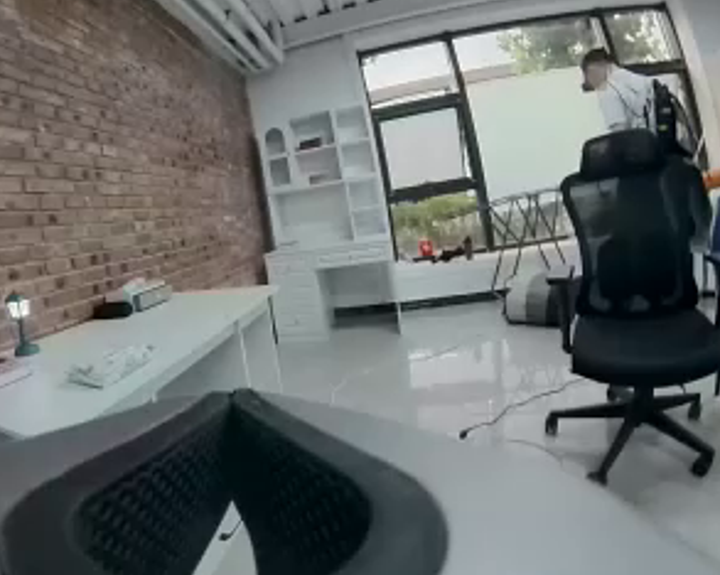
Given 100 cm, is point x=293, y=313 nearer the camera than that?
No
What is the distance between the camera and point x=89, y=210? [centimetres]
115.1 cm
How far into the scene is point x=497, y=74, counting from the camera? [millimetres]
3313 mm
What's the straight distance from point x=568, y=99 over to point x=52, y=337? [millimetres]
4268 mm
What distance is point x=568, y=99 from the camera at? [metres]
3.307 m
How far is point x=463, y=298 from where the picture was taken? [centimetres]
353.4 cm
